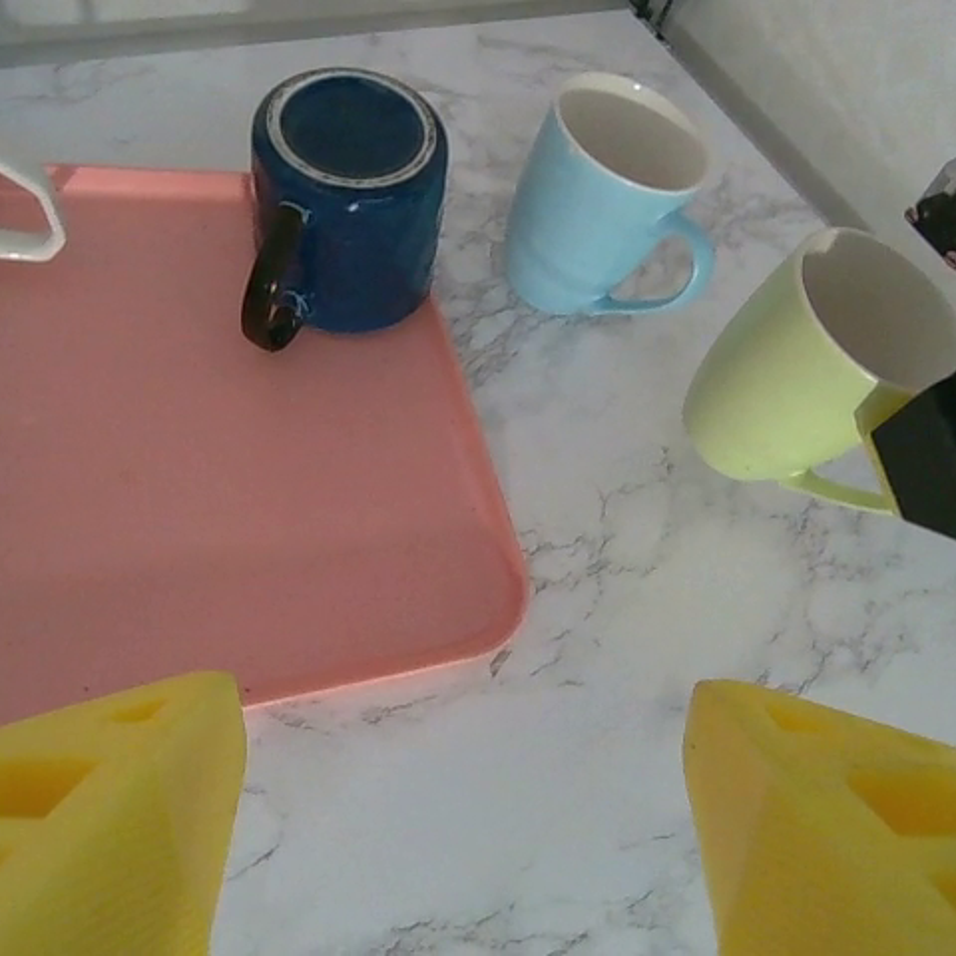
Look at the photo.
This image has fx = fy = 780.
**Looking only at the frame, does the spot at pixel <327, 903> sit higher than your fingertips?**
No.

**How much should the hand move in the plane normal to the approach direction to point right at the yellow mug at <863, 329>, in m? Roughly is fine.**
In the gripper's own frame, pointing the fingers straight at the yellow mug at <863, 329> calls for a shift of 0.17 m to the right and 0.04 m down.

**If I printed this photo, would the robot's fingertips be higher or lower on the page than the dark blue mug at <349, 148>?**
The robot's fingertips are lower in the photo.

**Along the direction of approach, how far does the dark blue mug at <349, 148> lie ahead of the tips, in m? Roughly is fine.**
Looks like 0.27 m.

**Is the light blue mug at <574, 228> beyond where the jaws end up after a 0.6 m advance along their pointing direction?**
No.

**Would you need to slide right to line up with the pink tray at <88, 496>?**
No.

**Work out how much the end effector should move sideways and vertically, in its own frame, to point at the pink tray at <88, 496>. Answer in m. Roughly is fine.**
In the gripper's frame, pointing the fingers straight at the pink tray at <88, 496> calls for a shift of 0.15 m to the left and 0.09 m down.

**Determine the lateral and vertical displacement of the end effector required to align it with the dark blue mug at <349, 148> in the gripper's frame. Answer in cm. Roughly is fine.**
It's 5 cm to the left and 3 cm up.

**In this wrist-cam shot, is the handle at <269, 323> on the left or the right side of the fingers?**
That's left.

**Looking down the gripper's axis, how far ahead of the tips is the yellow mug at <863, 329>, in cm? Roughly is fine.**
26 cm more.

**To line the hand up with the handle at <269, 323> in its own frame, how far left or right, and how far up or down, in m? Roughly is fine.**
The sideways and vertical offset from the gripper's axis to the handle at <269, 323> is 0.09 m to the left and 0.04 m down.

